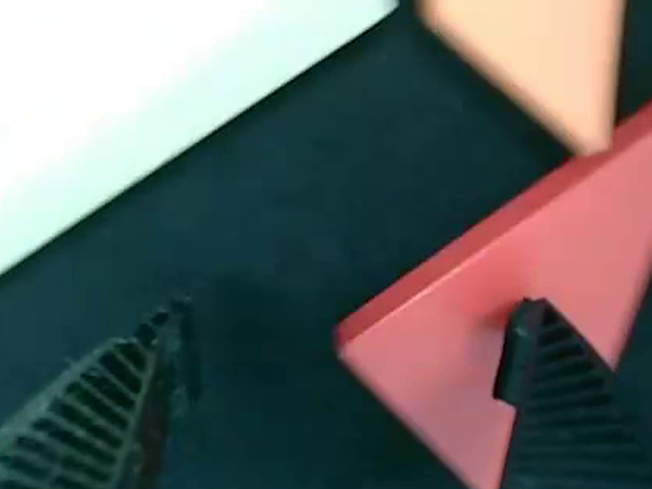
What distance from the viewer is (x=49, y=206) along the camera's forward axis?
4.57 inches

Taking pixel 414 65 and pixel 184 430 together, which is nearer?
pixel 414 65

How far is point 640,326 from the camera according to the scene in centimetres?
14.2

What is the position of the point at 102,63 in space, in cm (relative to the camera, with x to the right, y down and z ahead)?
(-3.5, -2.8, 10.8)

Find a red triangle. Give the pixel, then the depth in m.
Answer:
[544, 254], 0.128 m

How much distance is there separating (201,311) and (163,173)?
2.8 centimetres

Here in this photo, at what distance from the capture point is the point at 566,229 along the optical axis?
0.126m

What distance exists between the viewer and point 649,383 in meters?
0.149

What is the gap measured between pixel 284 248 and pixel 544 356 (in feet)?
0.150

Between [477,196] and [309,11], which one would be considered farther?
[477,196]

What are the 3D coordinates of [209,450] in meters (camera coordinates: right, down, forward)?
(-0.024, 0.043, 0.147)

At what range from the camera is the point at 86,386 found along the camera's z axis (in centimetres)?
10.1

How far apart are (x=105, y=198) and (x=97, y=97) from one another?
1.6cm

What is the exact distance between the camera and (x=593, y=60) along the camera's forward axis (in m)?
0.115

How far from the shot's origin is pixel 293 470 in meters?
0.151

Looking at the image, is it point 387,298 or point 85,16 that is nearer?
point 85,16

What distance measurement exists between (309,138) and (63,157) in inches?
1.61

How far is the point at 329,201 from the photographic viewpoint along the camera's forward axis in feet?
0.406
